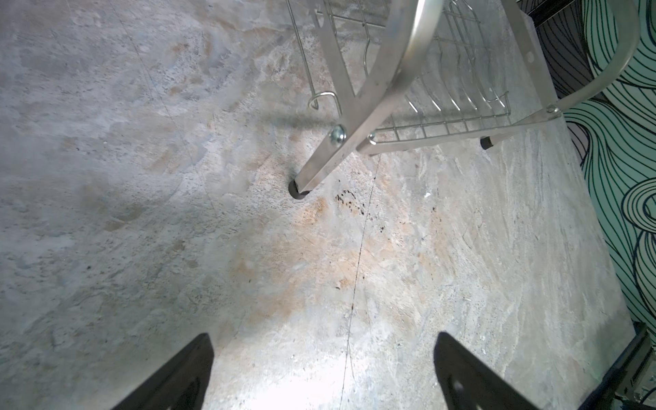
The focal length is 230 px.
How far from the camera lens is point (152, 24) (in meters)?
0.157

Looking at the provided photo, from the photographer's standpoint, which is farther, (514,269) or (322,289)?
(514,269)

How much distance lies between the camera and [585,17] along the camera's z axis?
549 mm

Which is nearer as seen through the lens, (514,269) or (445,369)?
(445,369)

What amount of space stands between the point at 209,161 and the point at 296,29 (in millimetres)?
153

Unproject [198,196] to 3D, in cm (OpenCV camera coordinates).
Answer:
(-8.2, -0.8, 15.1)

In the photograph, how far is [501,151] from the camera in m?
0.361

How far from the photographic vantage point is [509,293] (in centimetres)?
29.3

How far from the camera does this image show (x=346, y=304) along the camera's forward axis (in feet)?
0.612

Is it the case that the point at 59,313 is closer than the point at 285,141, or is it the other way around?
the point at 59,313

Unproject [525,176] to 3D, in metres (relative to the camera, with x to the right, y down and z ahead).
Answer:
(0.336, -0.053, 0.382)

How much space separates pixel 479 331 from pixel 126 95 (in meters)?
0.366

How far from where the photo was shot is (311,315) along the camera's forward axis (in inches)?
6.75

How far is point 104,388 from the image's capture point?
0.379 ft

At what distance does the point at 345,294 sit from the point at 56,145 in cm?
19.9

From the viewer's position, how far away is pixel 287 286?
168 mm

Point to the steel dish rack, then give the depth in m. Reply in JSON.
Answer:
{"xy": [390, 81], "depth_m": 0.080}

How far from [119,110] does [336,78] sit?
0.432 feet
